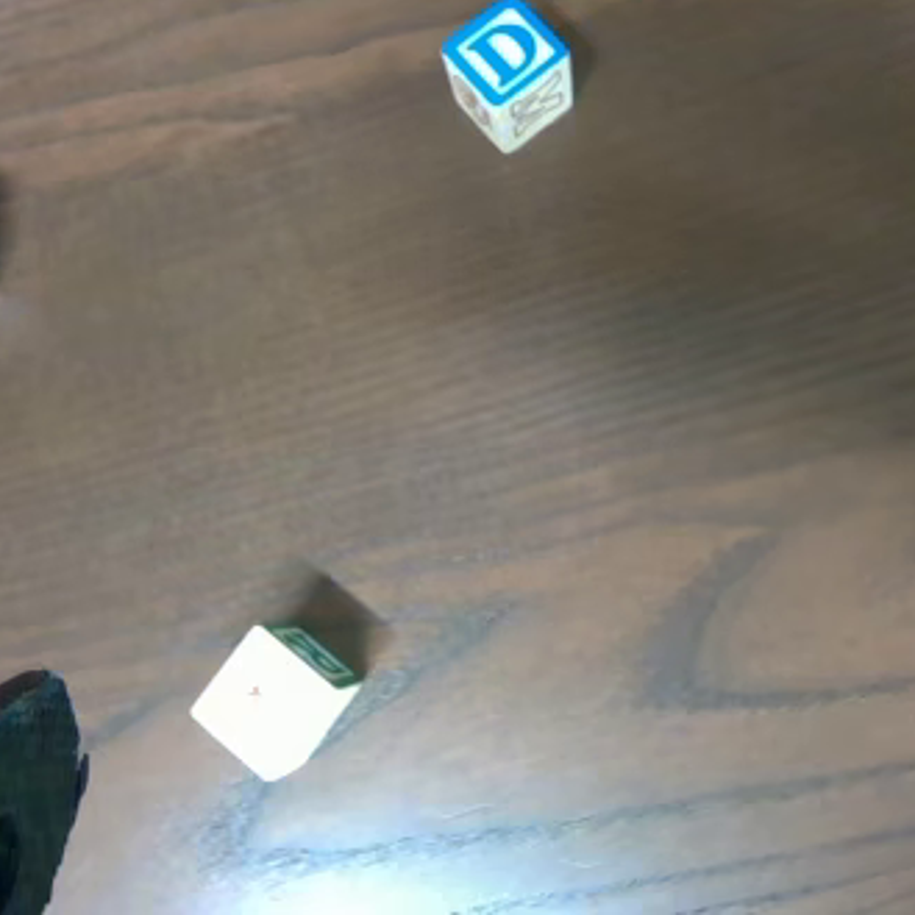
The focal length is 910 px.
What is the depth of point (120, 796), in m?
0.273
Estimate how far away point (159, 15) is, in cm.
33.0
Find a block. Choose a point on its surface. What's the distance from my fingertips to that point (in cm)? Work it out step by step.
Where the fingertips would meet: at (498, 742), depth ≈ 9.5 cm
Block: at (504, 54), depth ≈ 27.6 cm
Forward = object depth − fingertip depth = 27.6 − 9.5 = 18.1 cm
Right of the fingertips ≈ 0.1 cm
Down from the fingertips ≈ -14.4 cm
Straight-line distance = √(forward² + right² + down²) = √(18.1² + 0.1² + (-14.4)²) = 23.1 cm
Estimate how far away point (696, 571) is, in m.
0.267
